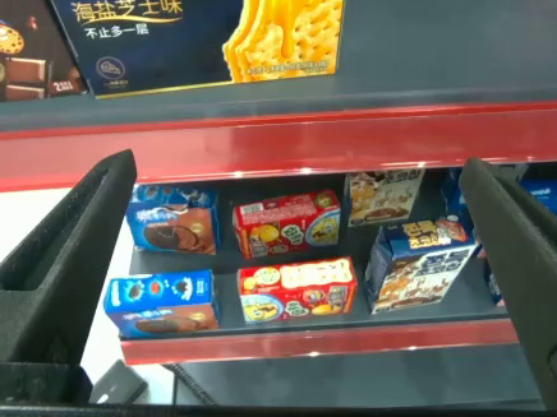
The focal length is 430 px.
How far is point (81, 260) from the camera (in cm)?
9.2
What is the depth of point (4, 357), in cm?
6.6
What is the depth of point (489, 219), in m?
0.115
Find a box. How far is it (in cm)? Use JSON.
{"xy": [180, 23], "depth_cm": 23.9}
